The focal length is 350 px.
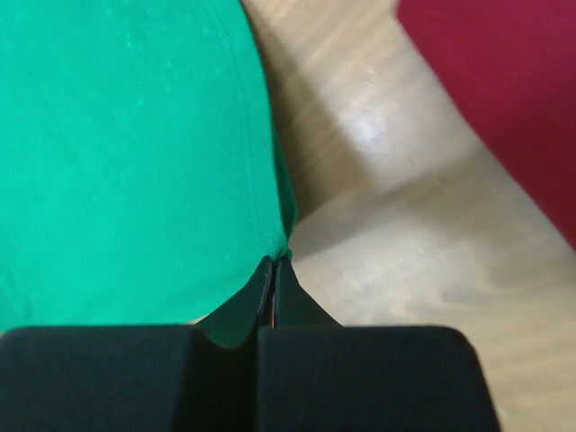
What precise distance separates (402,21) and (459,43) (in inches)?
0.95

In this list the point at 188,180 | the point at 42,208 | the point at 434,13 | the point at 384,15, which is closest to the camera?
the point at 434,13

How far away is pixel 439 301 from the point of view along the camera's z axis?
6.94 inches

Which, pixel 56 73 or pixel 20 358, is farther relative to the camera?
pixel 56 73

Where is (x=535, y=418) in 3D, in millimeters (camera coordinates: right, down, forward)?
(121, 99, 172)

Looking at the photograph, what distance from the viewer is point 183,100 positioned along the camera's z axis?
213 mm

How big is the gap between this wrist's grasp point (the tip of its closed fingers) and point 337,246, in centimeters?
5.6

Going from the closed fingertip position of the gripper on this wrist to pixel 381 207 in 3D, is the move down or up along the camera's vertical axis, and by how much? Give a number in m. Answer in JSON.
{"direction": "up", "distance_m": 0.025}

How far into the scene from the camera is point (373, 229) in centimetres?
18.1

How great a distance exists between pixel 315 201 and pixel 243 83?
0.242ft

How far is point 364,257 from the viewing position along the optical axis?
7.43 inches

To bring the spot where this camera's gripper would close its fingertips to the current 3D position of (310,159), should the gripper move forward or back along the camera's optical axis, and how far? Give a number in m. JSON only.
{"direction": "forward", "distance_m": 0.036}

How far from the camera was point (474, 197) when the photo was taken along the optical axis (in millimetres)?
153

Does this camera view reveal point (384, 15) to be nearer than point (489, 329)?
Yes

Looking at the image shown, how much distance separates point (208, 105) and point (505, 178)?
0.157 m

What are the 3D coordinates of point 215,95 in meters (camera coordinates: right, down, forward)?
(-0.043, -0.069, 0.200)

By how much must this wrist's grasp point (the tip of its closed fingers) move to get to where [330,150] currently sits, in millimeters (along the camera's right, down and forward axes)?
(26, -53, 29)

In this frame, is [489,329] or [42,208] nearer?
[489,329]

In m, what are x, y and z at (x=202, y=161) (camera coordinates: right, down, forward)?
(-0.055, -0.035, 0.220)

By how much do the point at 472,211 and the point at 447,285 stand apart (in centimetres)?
4.0

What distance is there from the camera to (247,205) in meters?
0.208

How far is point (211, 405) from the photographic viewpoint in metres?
0.045

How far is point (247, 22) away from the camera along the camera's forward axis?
174mm

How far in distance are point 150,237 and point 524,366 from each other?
0.248 m

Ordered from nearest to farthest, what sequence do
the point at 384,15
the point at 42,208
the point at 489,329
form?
the point at 384,15 < the point at 489,329 < the point at 42,208

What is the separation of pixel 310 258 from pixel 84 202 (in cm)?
21.5

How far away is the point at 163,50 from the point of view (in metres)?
0.208
